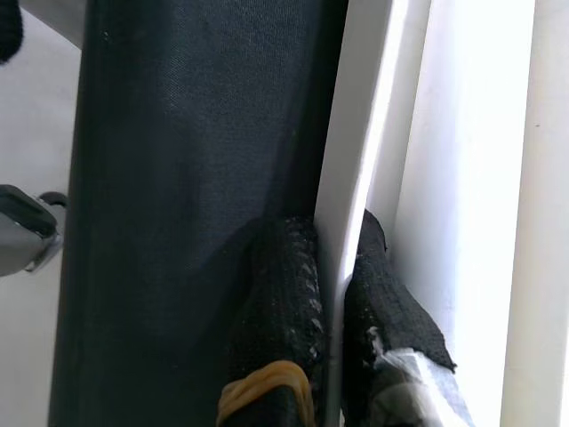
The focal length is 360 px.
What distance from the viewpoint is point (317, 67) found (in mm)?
101

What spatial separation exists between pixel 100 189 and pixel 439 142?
8.8 centimetres

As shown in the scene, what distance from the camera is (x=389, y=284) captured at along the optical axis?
0.063m

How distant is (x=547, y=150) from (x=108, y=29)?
0.122 meters

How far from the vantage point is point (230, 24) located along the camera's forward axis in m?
0.095

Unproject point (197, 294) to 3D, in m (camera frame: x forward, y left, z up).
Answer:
(0.102, 0.023, -0.023)

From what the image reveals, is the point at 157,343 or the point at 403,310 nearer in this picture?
the point at 403,310

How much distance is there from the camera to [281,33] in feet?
0.323

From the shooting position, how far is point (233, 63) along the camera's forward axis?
0.097m

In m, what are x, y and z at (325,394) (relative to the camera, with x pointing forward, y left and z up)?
(0.065, -0.008, -0.033)

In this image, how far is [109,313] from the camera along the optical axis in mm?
98

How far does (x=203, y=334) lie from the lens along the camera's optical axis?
10.2 cm

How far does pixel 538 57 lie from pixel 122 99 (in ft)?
0.383

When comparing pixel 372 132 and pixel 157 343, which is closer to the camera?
pixel 372 132

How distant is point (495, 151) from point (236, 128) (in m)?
0.070

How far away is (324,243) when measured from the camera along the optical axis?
7.6cm

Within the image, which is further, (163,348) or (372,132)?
(163,348)

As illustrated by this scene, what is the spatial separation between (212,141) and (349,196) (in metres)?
0.043

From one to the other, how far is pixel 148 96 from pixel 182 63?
0.012 m

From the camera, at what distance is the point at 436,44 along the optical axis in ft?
0.325

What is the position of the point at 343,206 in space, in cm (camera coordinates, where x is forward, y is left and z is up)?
(7.1, -1.2, 0.1)
